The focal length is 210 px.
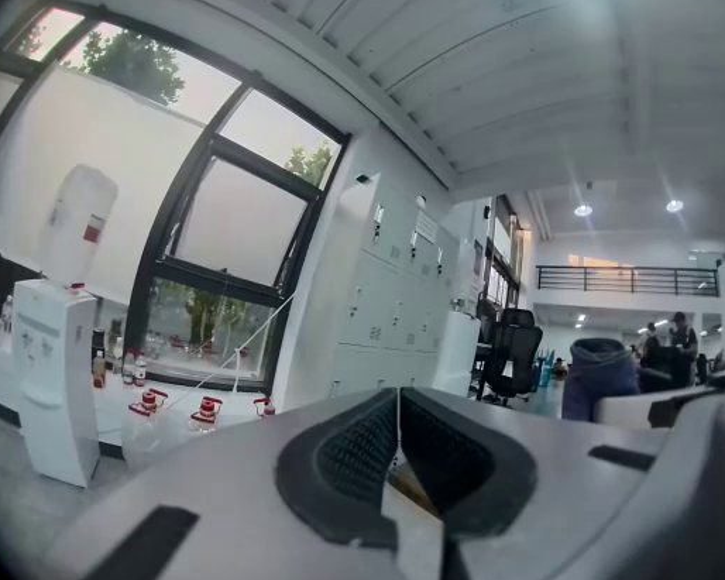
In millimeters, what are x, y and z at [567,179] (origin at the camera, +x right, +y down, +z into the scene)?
(1764, -969, 1212)

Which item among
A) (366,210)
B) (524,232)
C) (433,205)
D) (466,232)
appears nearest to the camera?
(366,210)

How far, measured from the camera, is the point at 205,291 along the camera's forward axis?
1252 mm

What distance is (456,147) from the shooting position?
175.1 cm

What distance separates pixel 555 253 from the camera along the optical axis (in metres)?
4.655

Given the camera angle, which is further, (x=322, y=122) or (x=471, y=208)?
(x=471, y=208)

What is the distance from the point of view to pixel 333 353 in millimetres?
969

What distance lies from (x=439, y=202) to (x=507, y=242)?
337.7 centimetres

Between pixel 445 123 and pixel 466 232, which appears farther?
pixel 466 232

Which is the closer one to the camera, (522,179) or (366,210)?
(366,210)

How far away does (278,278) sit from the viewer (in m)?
1.652

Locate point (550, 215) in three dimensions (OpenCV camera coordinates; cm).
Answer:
(516.7, -207.7, 434.0)

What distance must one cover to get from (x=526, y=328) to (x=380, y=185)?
1.843 m

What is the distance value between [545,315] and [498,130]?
5.424 m

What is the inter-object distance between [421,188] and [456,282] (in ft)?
3.437

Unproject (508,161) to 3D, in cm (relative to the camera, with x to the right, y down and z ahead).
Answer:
(143.2, -130.3, 162.2)

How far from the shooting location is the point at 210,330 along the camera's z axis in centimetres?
141.7

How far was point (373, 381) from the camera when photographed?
3.686 feet

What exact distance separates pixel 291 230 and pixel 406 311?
3.601 ft

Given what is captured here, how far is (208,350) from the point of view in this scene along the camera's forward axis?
4.671ft

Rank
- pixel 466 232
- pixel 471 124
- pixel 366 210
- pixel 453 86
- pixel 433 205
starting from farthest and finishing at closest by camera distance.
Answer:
1. pixel 466 232
2. pixel 433 205
3. pixel 471 124
4. pixel 453 86
5. pixel 366 210

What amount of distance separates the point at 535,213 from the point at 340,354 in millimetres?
6361

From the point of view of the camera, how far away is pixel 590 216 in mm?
3582
